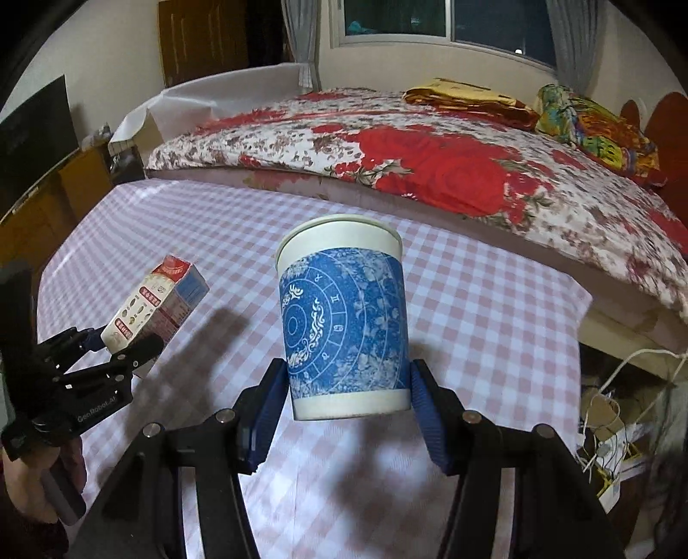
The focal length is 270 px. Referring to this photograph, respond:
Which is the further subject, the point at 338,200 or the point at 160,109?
the point at 160,109

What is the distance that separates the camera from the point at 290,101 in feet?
3.310

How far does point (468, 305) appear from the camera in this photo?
0.859 ft

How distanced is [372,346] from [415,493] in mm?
141

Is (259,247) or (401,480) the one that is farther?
(259,247)

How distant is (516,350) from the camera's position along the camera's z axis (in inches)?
8.63

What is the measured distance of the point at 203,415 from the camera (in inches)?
7.80

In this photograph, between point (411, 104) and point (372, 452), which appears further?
point (411, 104)

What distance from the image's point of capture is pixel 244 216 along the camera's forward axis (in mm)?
415

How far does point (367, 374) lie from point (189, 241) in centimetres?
41.3

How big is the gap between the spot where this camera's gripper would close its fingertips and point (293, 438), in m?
0.105

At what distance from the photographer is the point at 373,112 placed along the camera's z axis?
60.4cm

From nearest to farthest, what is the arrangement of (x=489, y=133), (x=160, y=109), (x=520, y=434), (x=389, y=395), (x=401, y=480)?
(x=520, y=434)
(x=389, y=395)
(x=401, y=480)
(x=489, y=133)
(x=160, y=109)

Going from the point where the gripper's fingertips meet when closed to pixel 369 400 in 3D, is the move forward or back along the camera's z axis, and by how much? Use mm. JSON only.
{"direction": "back", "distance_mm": 39}

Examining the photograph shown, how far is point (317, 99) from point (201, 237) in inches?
41.56

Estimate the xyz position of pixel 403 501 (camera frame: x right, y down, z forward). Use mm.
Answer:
(41, 149, 145)

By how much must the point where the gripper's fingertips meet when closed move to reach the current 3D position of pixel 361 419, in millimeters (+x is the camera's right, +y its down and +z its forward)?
(11, 62, 65)

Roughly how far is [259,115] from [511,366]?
104.8 cm

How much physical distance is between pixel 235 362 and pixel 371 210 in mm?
296

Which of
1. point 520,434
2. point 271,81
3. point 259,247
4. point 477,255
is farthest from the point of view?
point 271,81

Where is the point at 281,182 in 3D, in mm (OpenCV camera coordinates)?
(-128, -222, 474)

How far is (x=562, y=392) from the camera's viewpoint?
17.9cm

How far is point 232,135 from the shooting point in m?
0.525

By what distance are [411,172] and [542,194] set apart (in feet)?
0.677

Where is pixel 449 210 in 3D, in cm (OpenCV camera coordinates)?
(15.1, -12.5, 35.3)

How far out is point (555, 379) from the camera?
190 mm

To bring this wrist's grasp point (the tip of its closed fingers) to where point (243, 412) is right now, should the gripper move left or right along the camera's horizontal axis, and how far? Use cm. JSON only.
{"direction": "left", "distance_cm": 3.5}
